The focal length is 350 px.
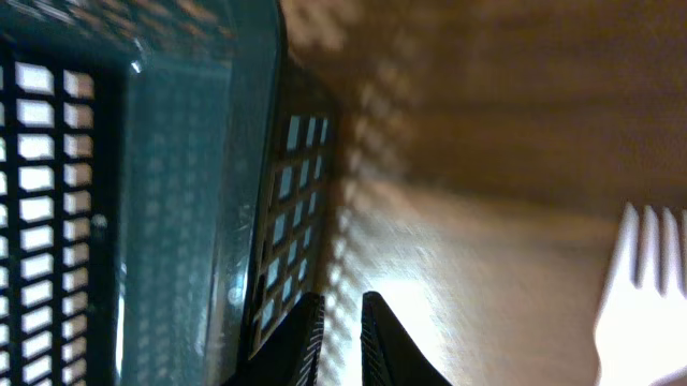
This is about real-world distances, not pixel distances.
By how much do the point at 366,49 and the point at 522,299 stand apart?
0.360 ft

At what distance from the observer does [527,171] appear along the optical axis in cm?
12.1

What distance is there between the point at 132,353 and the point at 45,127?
13.6 cm

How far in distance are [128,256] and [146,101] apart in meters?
0.088

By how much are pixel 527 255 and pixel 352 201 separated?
0.222 ft

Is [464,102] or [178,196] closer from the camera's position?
[464,102]

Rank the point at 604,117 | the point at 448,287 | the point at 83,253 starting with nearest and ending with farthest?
the point at 604,117 < the point at 448,287 < the point at 83,253

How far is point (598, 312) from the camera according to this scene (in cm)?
12.1

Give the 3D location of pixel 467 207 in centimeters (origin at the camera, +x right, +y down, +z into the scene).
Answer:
(4.7, 0.6, 12.9)

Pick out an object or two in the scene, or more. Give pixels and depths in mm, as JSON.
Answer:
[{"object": "white fork", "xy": [644, 290], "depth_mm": 115}, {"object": "dark basket", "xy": [204, 193], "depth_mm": 169}]

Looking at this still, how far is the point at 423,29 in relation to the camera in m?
0.124

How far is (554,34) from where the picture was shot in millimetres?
112

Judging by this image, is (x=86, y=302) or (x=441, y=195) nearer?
(x=441, y=195)

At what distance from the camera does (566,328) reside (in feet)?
0.410

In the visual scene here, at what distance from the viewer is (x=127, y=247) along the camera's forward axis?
193 mm

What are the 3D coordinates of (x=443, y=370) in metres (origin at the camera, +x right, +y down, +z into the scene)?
(0.042, 0.073, 0.141)

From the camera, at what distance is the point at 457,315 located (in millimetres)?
136

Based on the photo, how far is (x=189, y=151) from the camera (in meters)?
0.167
